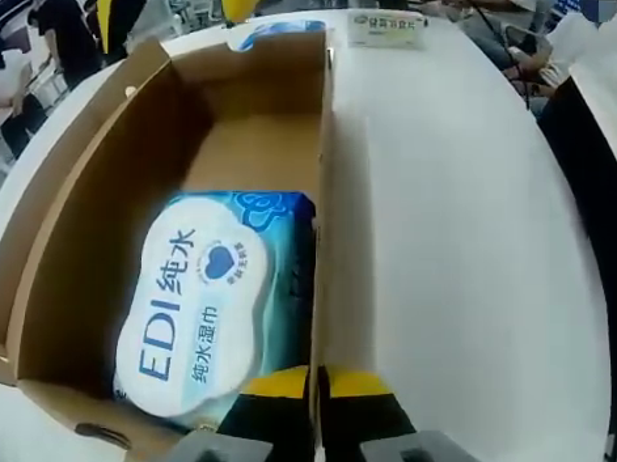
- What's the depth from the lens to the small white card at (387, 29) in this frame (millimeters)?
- 325 millimeters.
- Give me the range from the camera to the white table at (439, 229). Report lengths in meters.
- 0.186 meters.
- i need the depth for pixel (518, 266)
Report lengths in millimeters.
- 163 millimeters.
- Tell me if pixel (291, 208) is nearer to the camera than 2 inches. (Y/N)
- N.
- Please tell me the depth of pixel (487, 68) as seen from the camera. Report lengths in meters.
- 0.324 meters.
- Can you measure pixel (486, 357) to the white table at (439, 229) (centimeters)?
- 9.7 centimeters.
